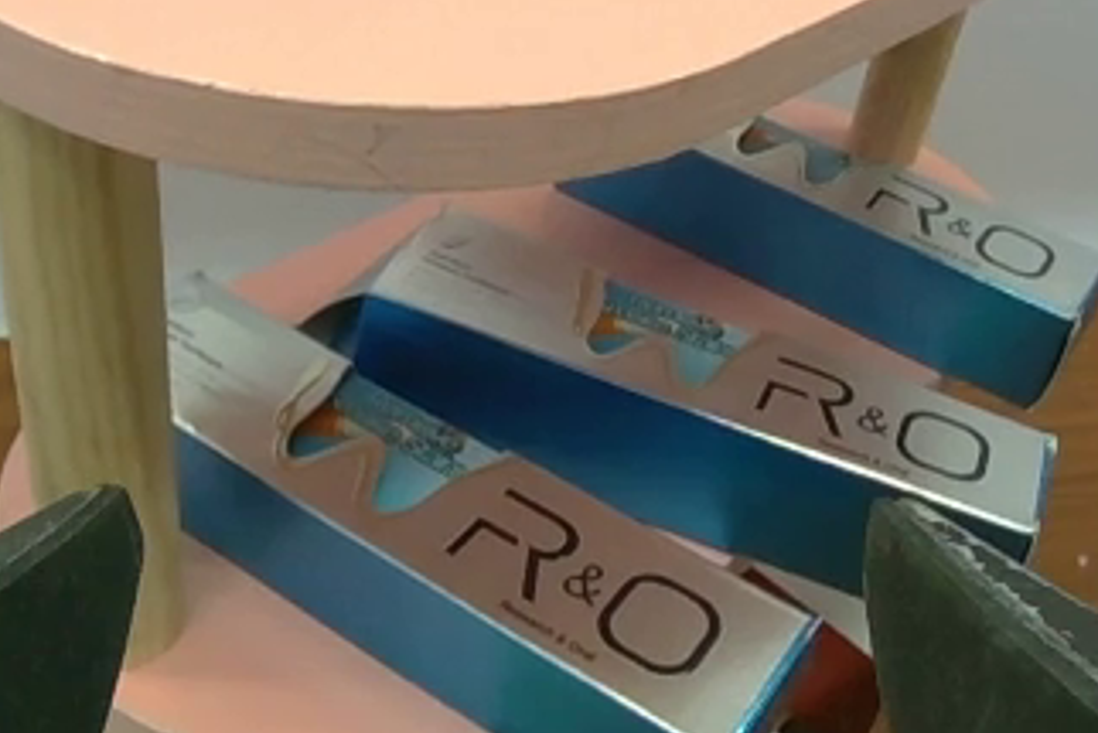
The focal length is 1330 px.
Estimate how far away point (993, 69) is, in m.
0.789
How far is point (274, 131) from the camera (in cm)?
19.6
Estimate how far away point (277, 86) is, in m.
0.194
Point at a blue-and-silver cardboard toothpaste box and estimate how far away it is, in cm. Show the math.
Location: (567, 625)
Edges: (389, 663), (505, 459)
Size in pixels = √((505 − 389)² + (663 − 459)²) = 235 px
Actual size ≈ 5.4 cm
Distance from the camera = focal length × actual size ÷ size in pixels = 1330 × 5.4 ÷ 235 = 30.6 cm
